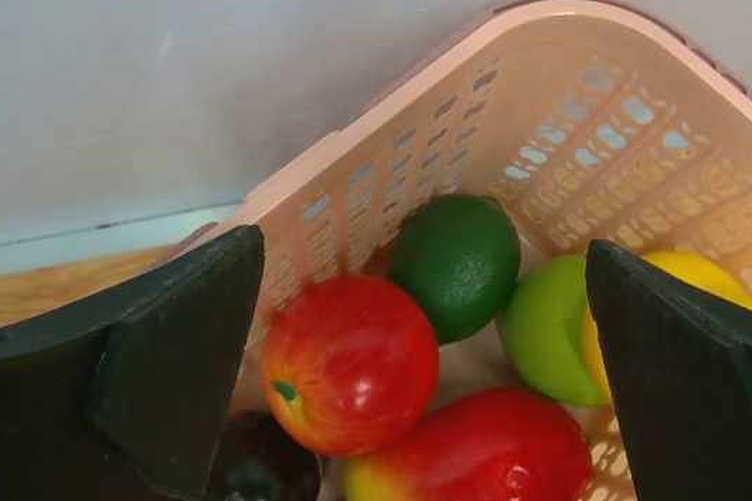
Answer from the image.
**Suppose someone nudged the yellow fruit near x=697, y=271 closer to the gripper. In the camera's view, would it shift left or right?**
left

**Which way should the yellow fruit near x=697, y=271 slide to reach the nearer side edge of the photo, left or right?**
right

